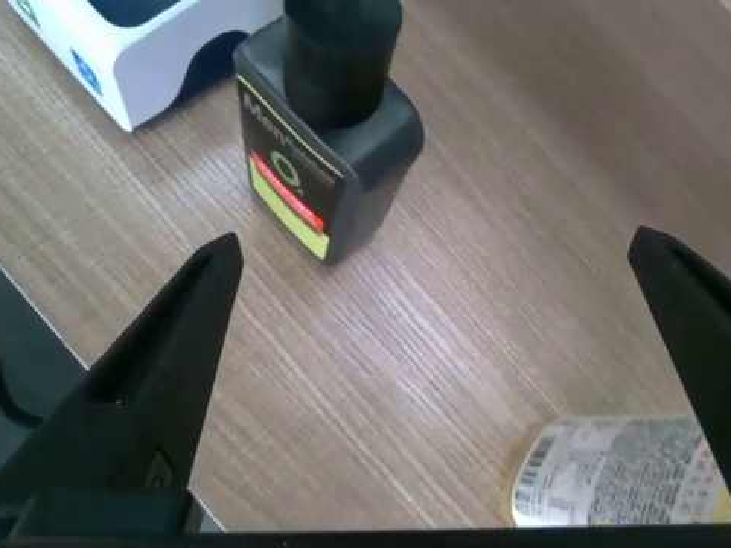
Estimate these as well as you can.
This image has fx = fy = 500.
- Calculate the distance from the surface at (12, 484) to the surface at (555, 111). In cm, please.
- 29.1 cm
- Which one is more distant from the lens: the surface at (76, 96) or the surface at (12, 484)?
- the surface at (76, 96)
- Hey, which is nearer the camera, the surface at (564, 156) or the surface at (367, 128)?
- the surface at (367, 128)
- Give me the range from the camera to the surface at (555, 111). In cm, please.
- 28.0 cm
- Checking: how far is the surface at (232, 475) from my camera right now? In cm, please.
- 21.9 cm
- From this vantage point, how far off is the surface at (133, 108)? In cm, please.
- 23.5 cm
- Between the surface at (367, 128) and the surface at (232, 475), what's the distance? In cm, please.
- 15.8 cm
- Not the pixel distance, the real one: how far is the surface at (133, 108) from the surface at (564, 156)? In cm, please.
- 22.4 cm
